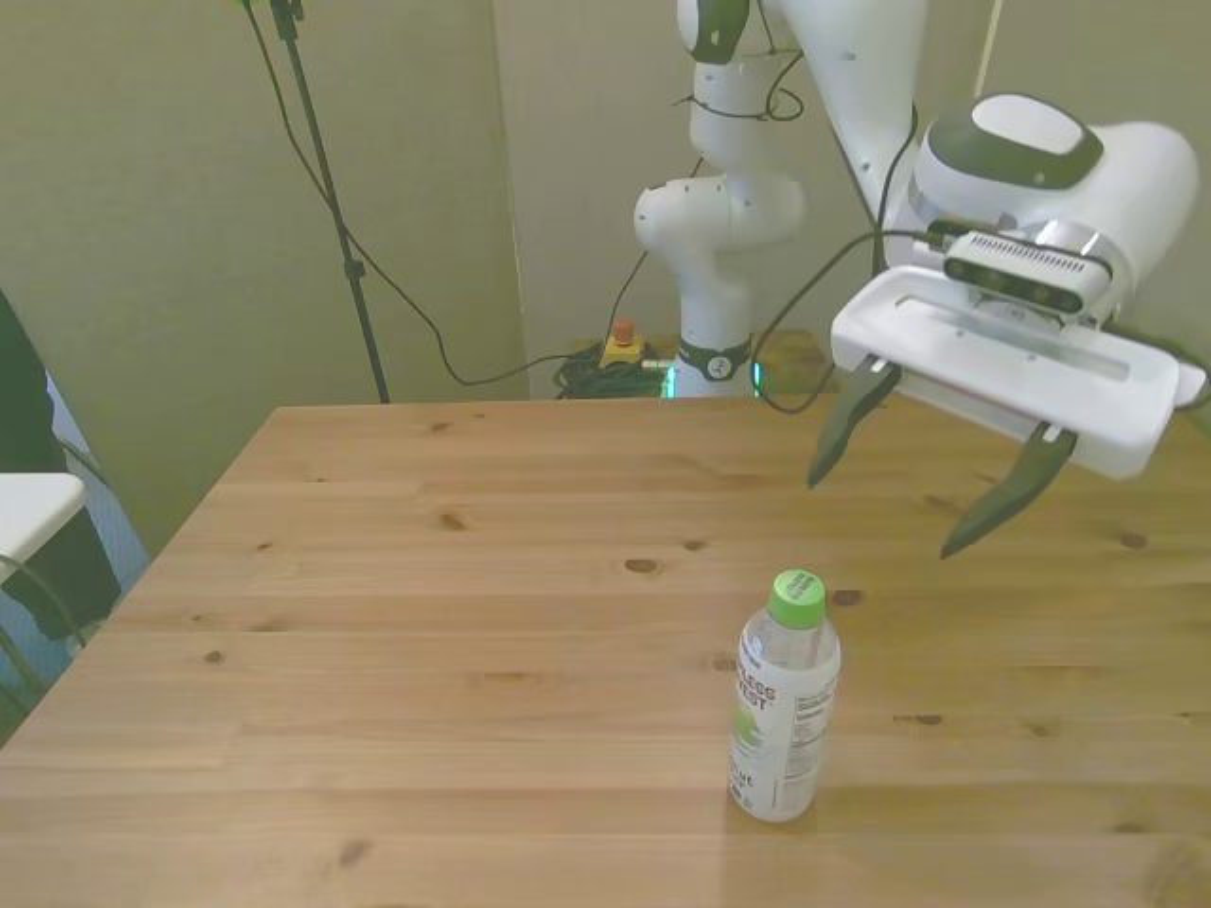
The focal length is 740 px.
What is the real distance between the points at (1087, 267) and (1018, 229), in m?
0.06
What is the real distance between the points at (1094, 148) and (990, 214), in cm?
6.9
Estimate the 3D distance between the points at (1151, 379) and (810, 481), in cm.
19.1
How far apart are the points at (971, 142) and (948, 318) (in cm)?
12.0
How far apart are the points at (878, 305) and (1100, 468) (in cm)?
16.6
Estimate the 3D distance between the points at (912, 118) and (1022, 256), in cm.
26.8
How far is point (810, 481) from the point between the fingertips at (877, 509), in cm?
4.6
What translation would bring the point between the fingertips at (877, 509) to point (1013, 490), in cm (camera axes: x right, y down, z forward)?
6.5, -1.2, -2.7
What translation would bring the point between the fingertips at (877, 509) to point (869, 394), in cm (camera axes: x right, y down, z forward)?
0.9, -7.0, 3.7
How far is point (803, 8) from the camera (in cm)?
64.3
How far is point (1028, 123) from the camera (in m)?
0.48
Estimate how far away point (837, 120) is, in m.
0.67
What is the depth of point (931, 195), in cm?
51.9
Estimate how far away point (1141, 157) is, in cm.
47.7
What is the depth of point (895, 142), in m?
0.65
